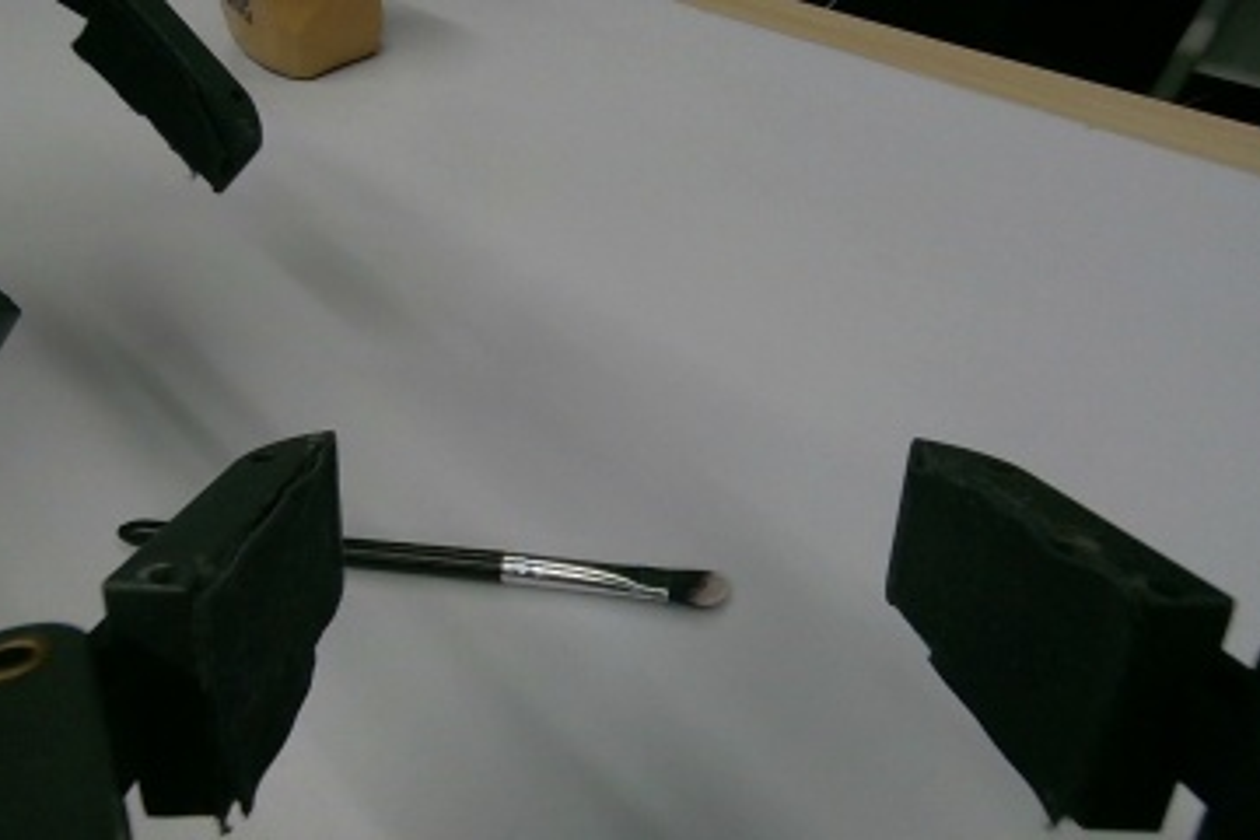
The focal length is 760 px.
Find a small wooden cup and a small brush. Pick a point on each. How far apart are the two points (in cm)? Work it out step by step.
Small wooden cup: pixel (302, 36), depth ≈ 35.8 cm
Small brush: pixel (694, 586), depth ≈ 18.5 cm
Difference across the image ≈ 26.7 cm
Depth difference = 35.8 − 18.5 = 17.3 cm
Total distance = √(difference across the image² + depth difference²) = √(26.7² + 17.3²) = 31.8 cm
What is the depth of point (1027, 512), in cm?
7.8
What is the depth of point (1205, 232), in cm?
27.4
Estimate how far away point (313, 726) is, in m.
0.169
